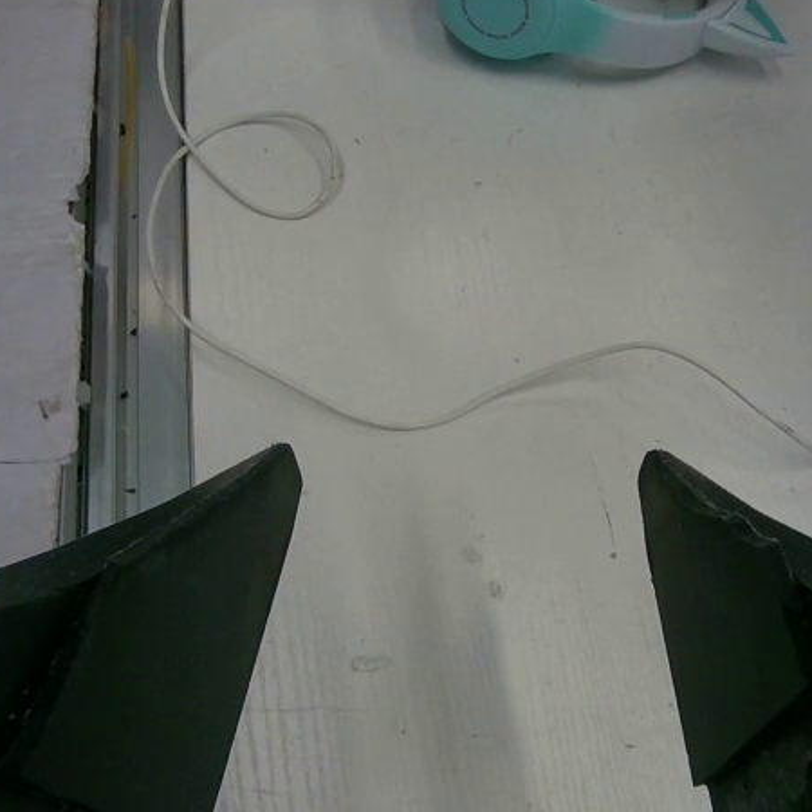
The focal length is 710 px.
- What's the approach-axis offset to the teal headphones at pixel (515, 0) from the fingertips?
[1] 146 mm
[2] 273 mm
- 2
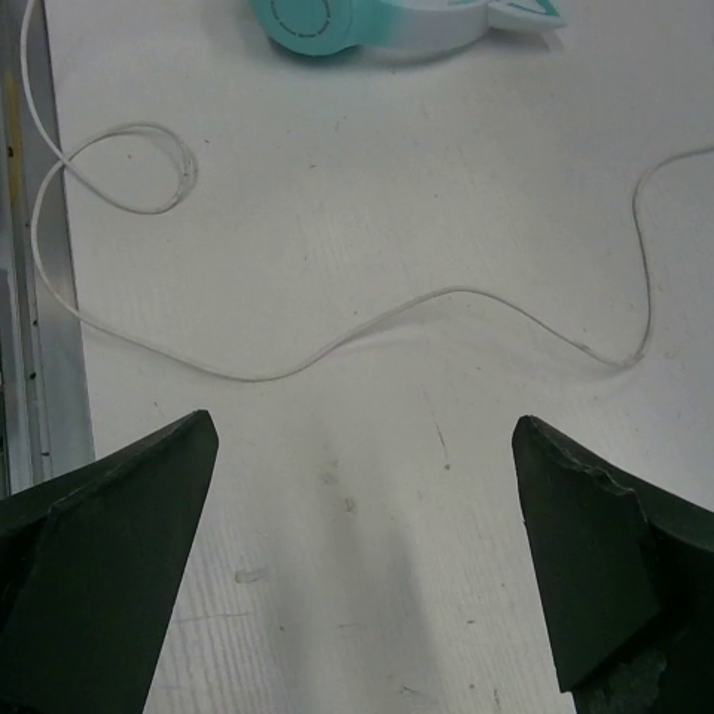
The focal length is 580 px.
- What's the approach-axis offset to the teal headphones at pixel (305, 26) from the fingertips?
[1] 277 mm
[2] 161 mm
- 1
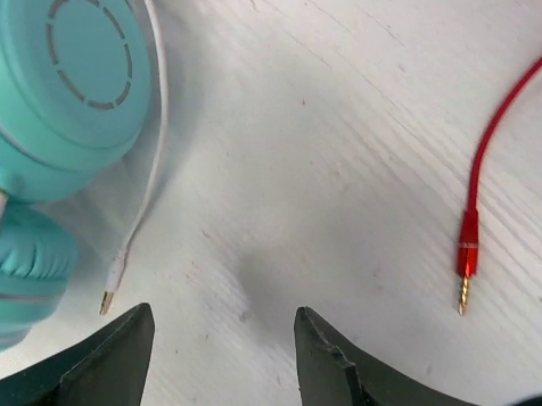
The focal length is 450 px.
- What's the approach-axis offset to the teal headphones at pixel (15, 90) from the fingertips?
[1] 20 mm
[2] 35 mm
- 2
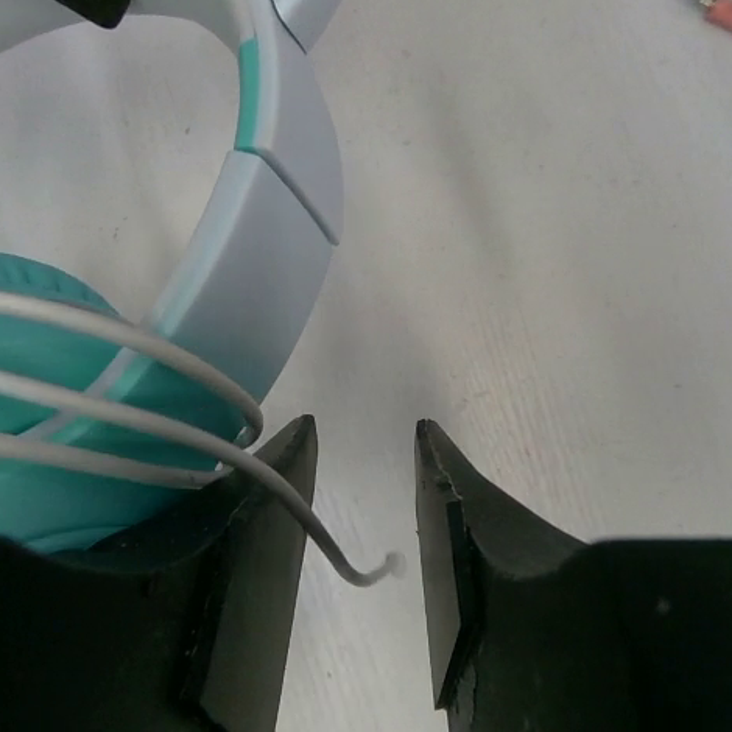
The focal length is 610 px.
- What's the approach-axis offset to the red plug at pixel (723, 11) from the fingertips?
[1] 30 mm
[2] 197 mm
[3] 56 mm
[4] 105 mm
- 2
